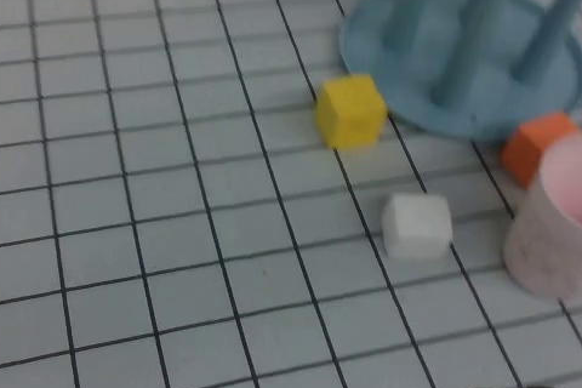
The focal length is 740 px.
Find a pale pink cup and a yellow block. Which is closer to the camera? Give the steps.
Pale pink cup: pixel (564, 243), depth ≈ 40.9 cm
Yellow block: pixel (351, 112), depth ≈ 48.6 cm
Comparison: 40.9 < 48.6
Closer: pale pink cup
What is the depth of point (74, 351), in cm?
43.7
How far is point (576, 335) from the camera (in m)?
0.448
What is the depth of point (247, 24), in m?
0.607
